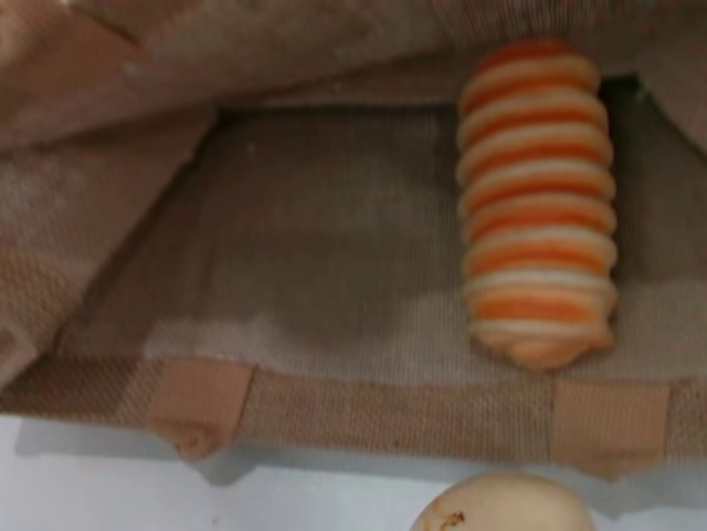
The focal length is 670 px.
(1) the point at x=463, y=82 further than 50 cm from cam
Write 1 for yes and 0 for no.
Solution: 0
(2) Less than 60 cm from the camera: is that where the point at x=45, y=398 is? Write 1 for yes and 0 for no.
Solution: 1
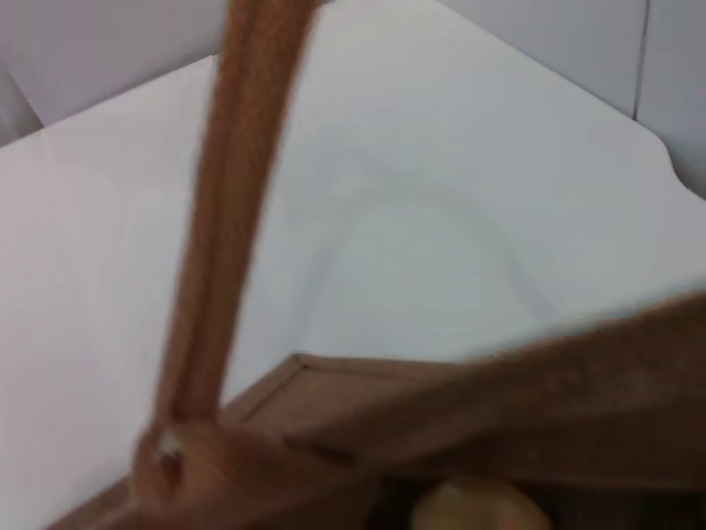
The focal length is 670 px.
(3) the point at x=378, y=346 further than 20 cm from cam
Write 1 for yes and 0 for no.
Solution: 1
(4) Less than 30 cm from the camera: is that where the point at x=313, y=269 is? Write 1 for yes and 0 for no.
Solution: 0
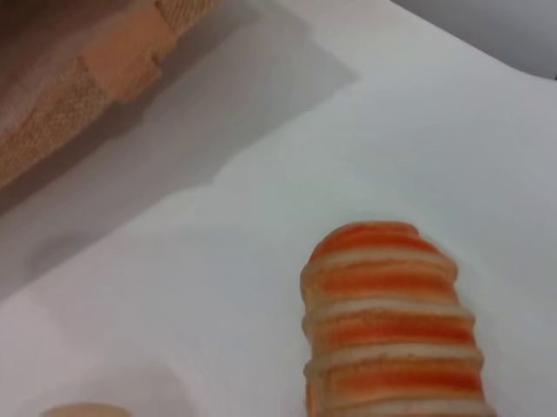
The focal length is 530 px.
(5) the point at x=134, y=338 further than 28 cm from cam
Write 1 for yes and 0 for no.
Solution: 0
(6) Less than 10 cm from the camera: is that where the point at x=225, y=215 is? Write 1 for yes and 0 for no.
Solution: 0
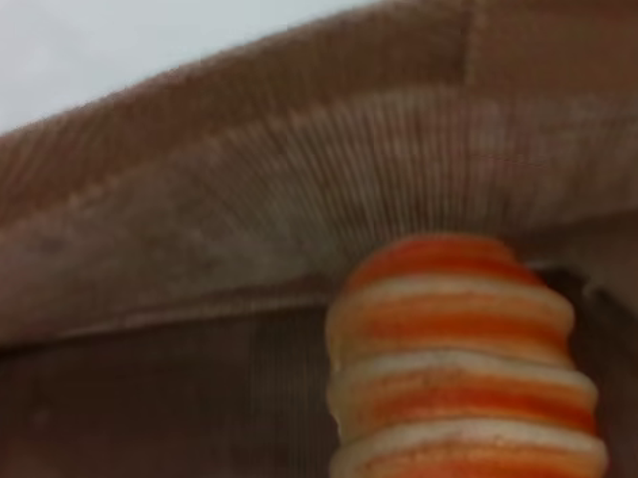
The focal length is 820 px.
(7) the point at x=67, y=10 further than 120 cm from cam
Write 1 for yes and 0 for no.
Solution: 0
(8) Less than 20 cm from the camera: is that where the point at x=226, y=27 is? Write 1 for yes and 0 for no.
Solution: 0
